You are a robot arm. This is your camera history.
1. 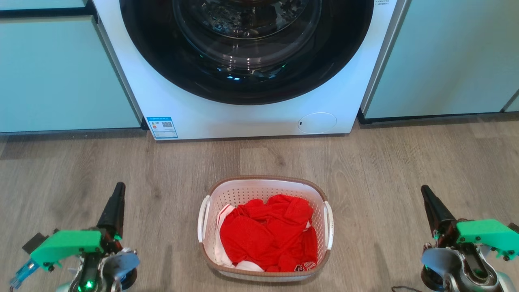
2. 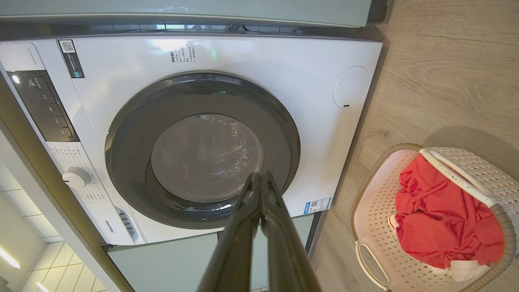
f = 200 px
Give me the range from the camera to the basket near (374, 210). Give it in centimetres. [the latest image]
About 49.3 cm from the camera.

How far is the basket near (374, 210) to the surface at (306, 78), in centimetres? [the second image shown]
Close to 37.0 cm.

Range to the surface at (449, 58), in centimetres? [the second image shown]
Depth: 38.6 cm.

